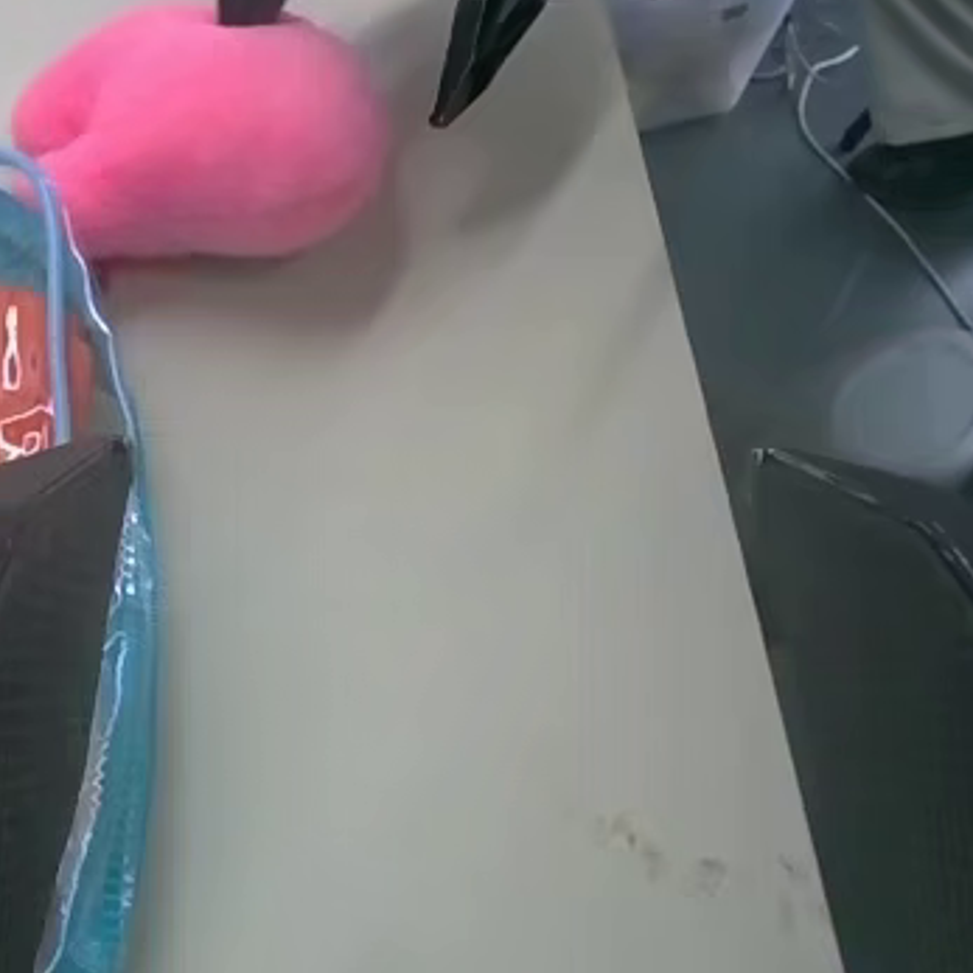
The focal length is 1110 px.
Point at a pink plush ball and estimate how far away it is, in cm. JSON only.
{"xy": [186, 135], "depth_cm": 24.9}
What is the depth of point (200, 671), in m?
0.218
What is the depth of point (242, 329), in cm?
26.9
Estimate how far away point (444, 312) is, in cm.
27.9
